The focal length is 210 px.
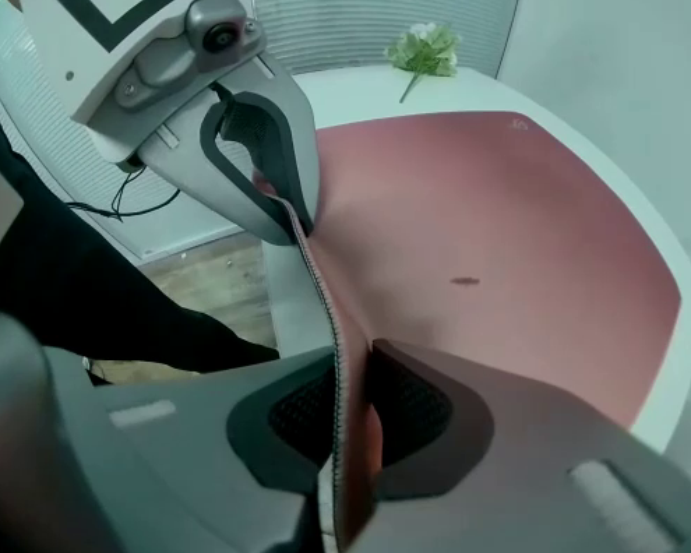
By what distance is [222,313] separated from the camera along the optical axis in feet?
3.026

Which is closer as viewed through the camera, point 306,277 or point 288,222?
point 288,222

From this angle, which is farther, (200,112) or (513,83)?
(513,83)

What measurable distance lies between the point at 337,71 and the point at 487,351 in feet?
1.826

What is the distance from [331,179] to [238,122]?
83 mm

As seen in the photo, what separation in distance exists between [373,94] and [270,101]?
11.03 inches

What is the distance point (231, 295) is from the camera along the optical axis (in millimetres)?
953

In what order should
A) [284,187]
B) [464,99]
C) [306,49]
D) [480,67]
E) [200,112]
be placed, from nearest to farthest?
1. [200,112]
2. [284,187]
3. [464,99]
4. [306,49]
5. [480,67]

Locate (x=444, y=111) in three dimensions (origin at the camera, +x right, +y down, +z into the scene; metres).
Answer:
(0.146, -0.246, 0.234)

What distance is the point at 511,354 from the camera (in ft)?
0.397

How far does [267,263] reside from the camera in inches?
5.87

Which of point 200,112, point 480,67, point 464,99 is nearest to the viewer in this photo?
point 200,112

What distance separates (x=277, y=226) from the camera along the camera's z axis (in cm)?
11.6

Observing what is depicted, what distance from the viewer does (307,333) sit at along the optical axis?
0.127 meters

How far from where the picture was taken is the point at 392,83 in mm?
289

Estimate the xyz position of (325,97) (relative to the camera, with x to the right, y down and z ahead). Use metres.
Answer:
(-0.040, -0.287, 0.269)

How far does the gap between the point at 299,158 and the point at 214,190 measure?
5.2 cm

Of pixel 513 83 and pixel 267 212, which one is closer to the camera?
pixel 267 212

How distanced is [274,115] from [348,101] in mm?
240

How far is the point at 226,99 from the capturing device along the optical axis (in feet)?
0.275

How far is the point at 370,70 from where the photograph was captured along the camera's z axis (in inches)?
13.03

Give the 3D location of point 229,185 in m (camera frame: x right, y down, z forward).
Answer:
(-0.060, -0.044, 0.095)

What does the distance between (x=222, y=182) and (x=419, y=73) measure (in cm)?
49.8
